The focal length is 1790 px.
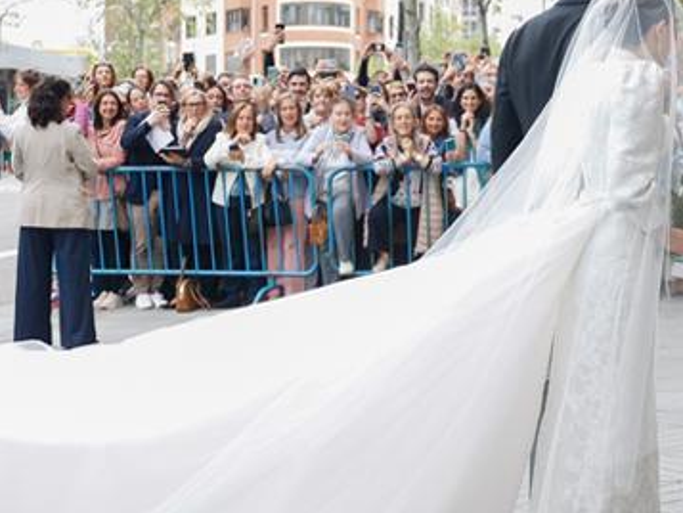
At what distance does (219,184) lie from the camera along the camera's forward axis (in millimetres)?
14612

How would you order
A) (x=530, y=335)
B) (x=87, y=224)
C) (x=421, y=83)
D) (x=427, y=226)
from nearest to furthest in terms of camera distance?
(x=530, y=335), (x=87, y=224), (x=427, y=226), (x=421, y=83)

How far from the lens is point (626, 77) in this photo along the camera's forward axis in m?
5.54

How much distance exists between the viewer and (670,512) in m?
6.92

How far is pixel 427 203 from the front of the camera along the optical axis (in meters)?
14.4

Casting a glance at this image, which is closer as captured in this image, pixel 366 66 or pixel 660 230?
pixel 660 230

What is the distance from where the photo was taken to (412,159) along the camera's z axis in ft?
46.9

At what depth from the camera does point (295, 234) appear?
47.8 ft

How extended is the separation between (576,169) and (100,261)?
391 inches

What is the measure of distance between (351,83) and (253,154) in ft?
15.5

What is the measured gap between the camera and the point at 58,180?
11298mm

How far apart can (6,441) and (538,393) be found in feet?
5.38

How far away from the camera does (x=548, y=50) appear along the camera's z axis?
595 cm

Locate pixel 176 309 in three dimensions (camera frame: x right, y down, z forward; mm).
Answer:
(-1362, 435, 14770)

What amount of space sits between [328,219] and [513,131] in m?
8.32

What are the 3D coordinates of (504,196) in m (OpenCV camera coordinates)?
(0.51, -0.19, 5.66)

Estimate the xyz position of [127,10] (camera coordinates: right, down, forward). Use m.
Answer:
(-8.76, -10.06, 72.97)

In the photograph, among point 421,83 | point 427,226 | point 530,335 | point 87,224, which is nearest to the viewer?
point 530,335

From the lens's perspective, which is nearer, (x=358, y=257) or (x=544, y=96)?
(x=544, y=96)

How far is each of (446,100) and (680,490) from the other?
11.8 m

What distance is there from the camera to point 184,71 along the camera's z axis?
19.0 metres

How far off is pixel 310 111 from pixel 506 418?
1061 cm

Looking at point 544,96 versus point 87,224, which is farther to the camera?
point 87,224
